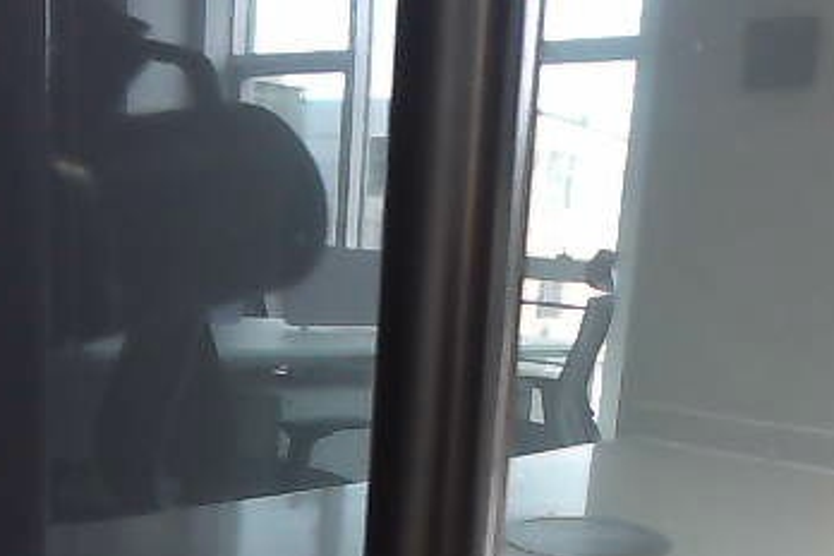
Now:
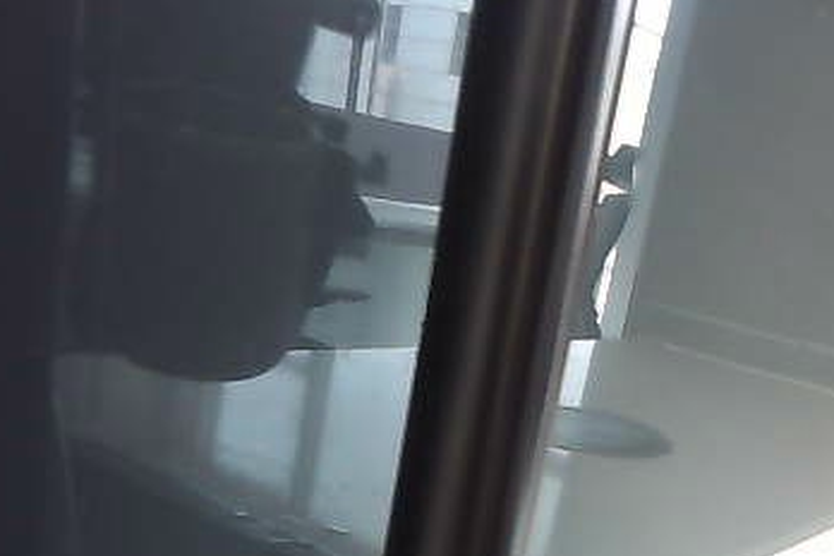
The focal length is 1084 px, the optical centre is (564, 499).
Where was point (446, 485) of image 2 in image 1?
out of view
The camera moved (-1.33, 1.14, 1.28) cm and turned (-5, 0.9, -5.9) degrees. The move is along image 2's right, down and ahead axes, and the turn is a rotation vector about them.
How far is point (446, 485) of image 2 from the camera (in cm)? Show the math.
In image 1: out of view, so can't triangulate
Estimated depth ≈ 17.2 cm
